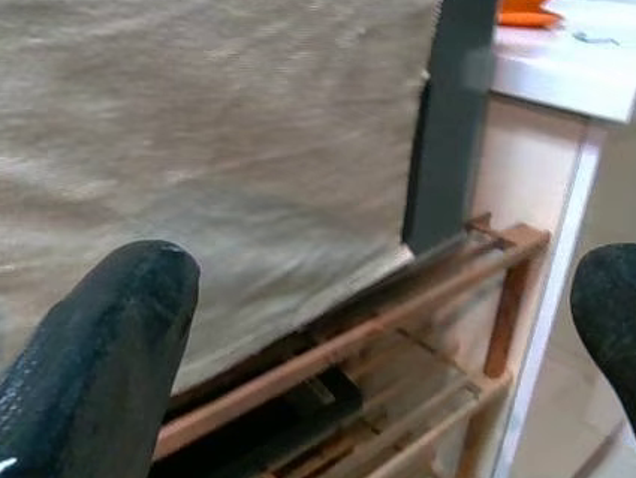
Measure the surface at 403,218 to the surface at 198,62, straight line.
217 mm or so.
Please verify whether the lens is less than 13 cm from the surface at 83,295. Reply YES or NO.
YES
